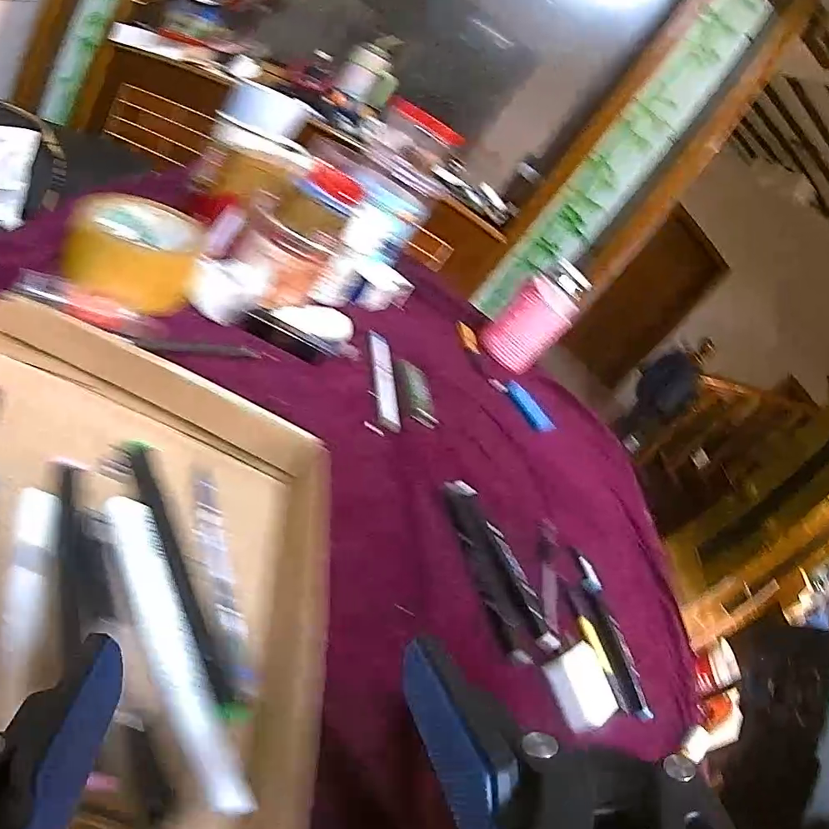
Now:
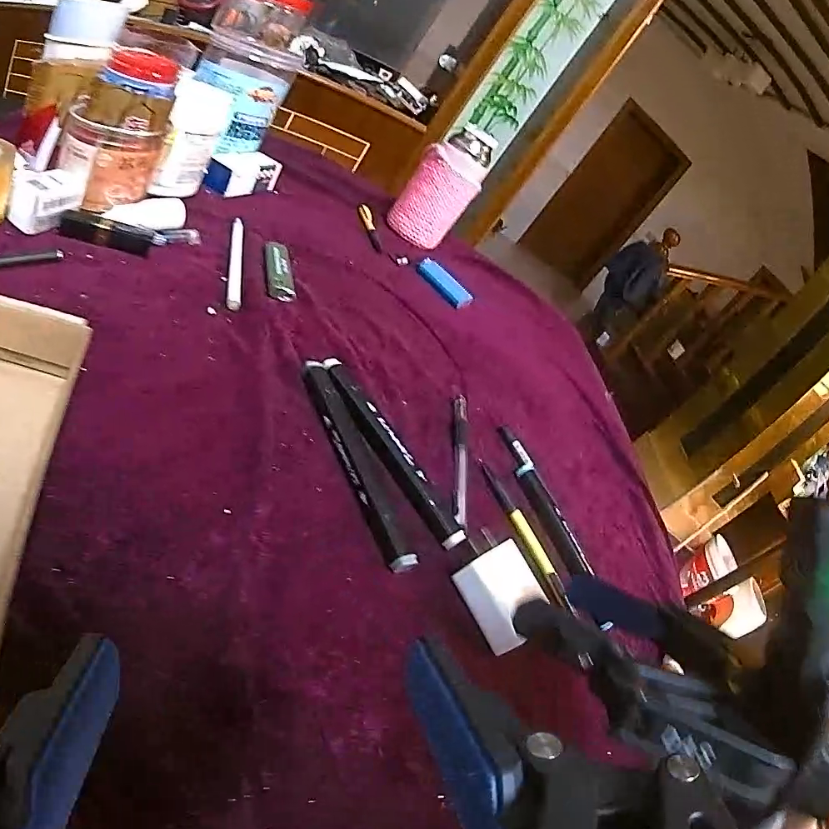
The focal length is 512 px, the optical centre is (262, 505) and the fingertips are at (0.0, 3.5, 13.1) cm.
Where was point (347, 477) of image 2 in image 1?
[476, 586]
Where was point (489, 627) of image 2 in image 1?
[569, 712]
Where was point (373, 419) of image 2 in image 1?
[494, 539]
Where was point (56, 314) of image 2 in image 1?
[291, 426]
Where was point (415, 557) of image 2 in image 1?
[521, 653]
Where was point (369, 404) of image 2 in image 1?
[490, 525]
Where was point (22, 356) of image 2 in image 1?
[251, 456]
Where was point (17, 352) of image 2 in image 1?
[247, 451]
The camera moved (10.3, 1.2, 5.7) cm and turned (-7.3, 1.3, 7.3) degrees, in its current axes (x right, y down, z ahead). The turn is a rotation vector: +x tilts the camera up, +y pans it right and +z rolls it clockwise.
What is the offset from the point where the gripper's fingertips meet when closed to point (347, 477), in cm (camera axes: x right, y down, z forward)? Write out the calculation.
Match in image 1: (476, 586)
Lens distortion: too large to triangulate
Depth by eye ~ 29.8 cm
Right of the camera = (x - centre x) * depth / focal length = (347 - 262) * 29.8 / 512 = 4.9 cm
Down from the camera = (y - centre y) * depth / focal length = (477 - 505) * 29.8 / 512 = -1.6 cm
From the fingertips = (right, down, depth) - fingertips = (4.9, -1.6, 29.8) - (0.0, 3.5, 13.1) = (4.9, -5.1, 16.7) cm
Between the fingers? no
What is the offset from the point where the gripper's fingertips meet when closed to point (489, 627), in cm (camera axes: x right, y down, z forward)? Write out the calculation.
Match in image 1: (569, 712)
Lens distortion: too large to triangulate
Depth by eye ~ 26.6 cm
Right of the camera ~ 12.9 cm
Down from the camera ~ 7.0 cm
From the fingertips = (right, down, depth) - fingertips = (12.9, 7.0, 26.6) - (0.0, 3.5, 13.1) = (12.9, 3.5, 13.5) cm
Between the fingers? no
